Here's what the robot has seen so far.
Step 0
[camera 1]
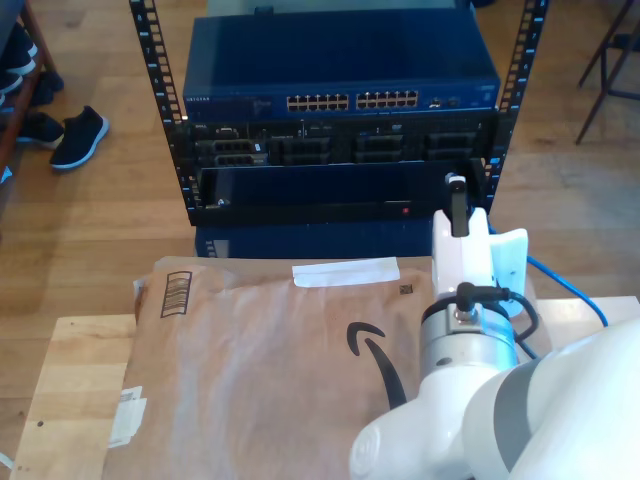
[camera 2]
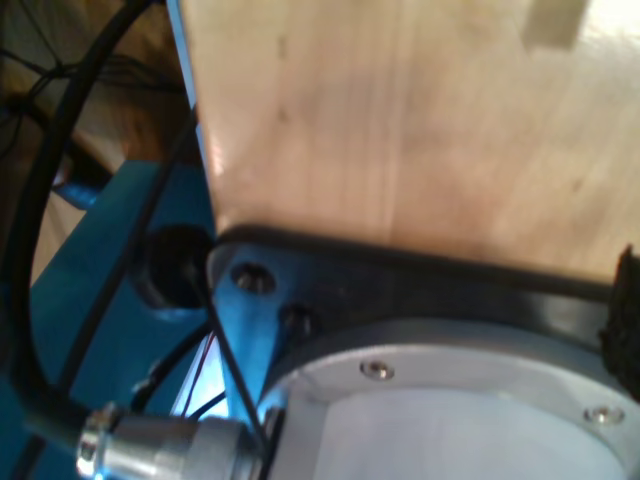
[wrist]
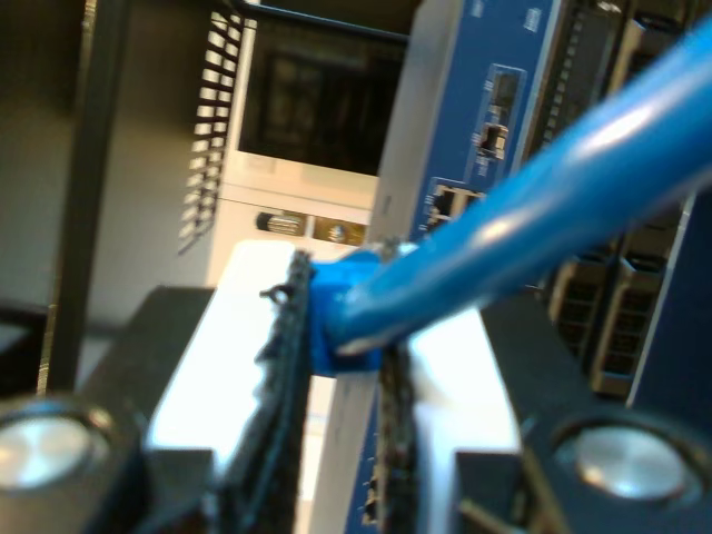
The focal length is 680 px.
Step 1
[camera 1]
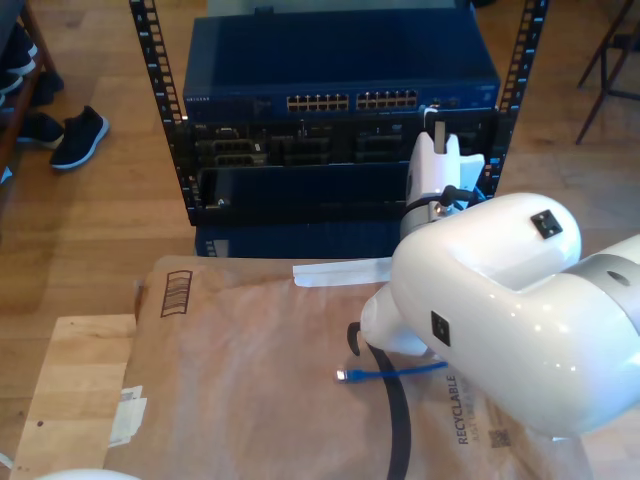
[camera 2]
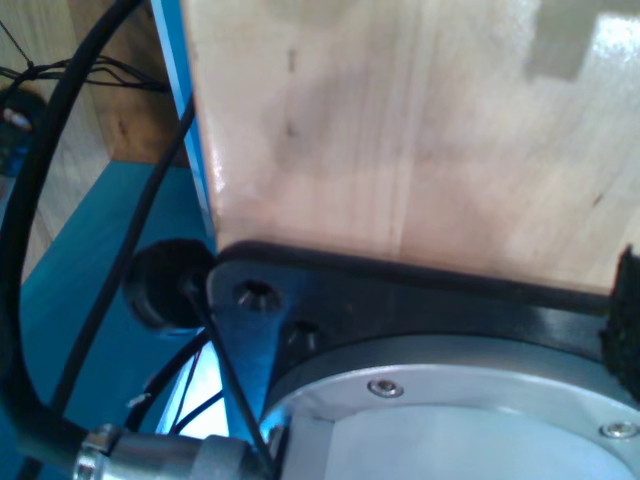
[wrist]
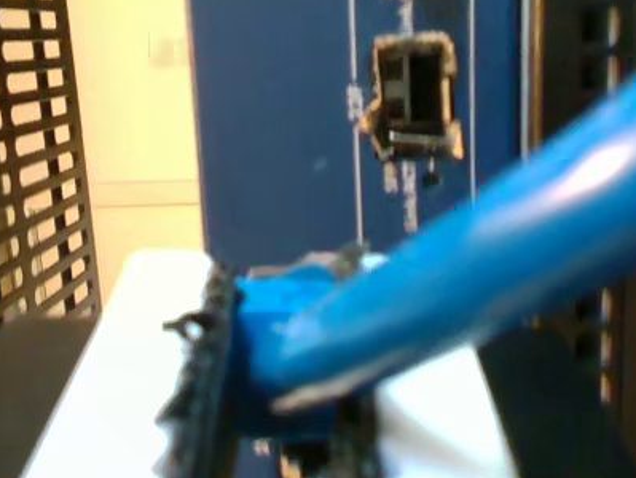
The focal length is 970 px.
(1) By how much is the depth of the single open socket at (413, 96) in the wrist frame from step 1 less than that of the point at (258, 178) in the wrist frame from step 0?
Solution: 8.3 ft.
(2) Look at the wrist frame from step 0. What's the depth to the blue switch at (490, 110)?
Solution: 1.1 ft.
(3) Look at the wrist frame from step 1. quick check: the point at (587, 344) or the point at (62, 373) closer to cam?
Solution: The point at (62, 373).
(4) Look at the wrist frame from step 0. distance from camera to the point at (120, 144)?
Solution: 1.2 ft.
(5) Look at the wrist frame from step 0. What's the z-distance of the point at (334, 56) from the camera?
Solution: 8.0 ft.
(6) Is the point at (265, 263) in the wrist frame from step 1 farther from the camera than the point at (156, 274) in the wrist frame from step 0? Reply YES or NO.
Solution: NO.
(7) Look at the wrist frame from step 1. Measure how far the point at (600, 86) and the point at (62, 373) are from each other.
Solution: 0.2 ft.
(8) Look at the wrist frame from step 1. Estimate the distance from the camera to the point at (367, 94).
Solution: 0.4 ft.
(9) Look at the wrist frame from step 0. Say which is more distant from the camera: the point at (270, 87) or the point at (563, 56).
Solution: The point at (270, 87).
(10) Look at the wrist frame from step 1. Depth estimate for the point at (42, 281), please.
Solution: 1.5 ft.
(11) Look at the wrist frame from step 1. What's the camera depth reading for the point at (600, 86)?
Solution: 0.4 ft.
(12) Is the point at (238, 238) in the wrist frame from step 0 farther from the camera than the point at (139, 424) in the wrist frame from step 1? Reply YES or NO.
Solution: YES.
